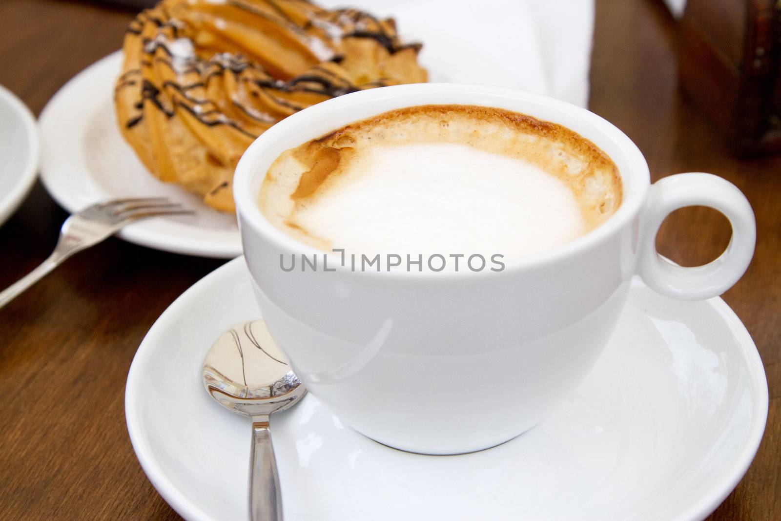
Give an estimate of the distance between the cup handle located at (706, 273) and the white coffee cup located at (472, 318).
roughly 65 millimeters

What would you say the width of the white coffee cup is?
roughly 82 millimeters

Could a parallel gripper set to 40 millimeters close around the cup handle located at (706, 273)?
yes

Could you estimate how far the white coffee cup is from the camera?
roughly 246 millimeters

